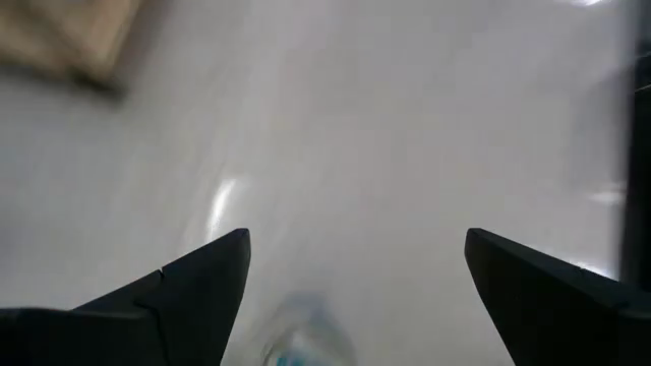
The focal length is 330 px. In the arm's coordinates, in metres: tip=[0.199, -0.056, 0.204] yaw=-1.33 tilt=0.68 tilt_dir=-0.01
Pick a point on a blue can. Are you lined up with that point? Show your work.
Blue can: at (306, 341)
Spot straight below the gripper: (291, 277)
Error right in the image ≈ 0.018 m
Error up in the image ≈ -0.062 m
Image right, in the arm's axes = (cos(yaw), sin(yaw)) = (cos(-1.33), sin(-1.33)) = (0.238, -0.971)
Image up, in the arm's axes = (-sin(yaw), cos(yaw)) = (0.971, 0.238)
Move = error right × image right + error up × image up = 0.018 × (0.238, -0.971) + (-0.062) × (0.971, 0.238) = (-0.056, -0.032) m
Goal = tip + move = (0.199, -0.056) + (-0.056, -0.032) = (0.143, -0.088) m
Length of the move = √((-0.056)² + (-0.032)²) = 0.064 m
Lined up (within 0.02 m)? 0.064 ≥ 0.02, so no
